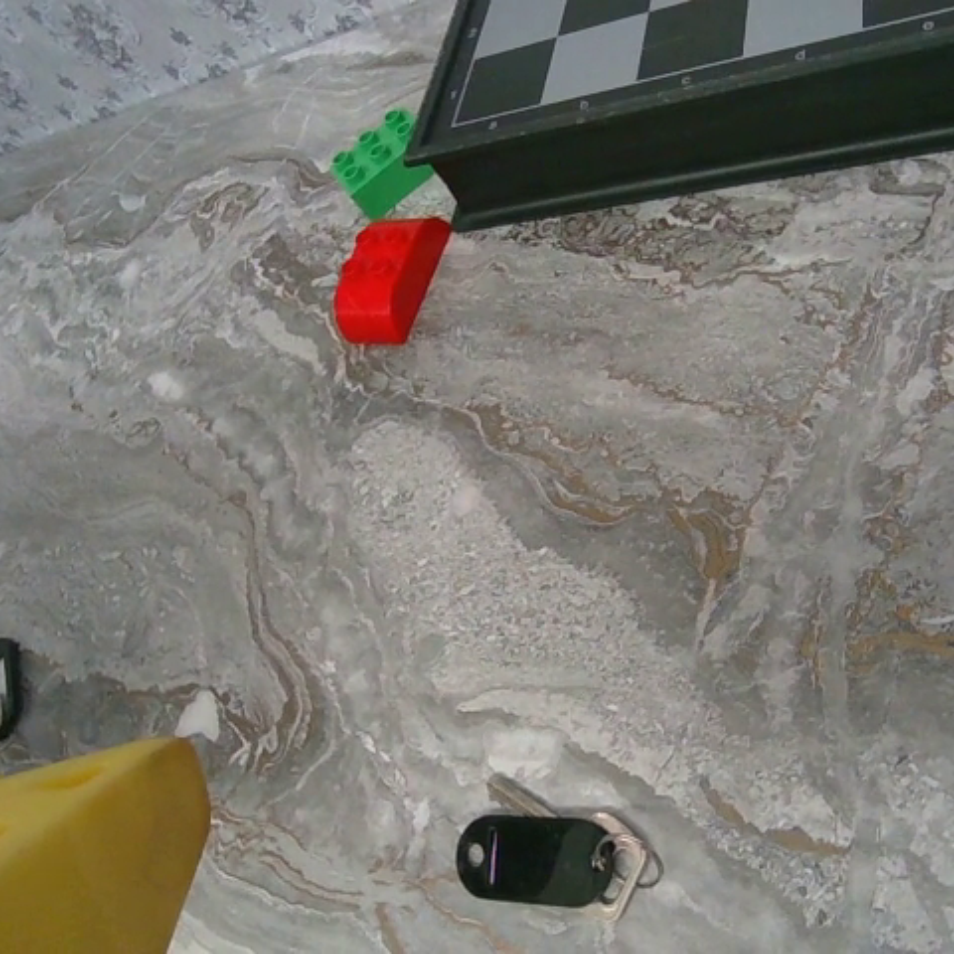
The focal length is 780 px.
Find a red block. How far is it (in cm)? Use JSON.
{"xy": [388, 273], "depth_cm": 32.5}
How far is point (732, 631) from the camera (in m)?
0.225
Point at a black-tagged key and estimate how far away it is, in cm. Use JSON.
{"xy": [521, 859], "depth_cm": 21.5}
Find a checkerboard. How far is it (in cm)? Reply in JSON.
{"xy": [543, 50], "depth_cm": 31.8}
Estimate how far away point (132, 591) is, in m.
0.328
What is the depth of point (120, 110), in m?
0.595
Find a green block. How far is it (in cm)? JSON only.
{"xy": [370, 169], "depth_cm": 36.6}
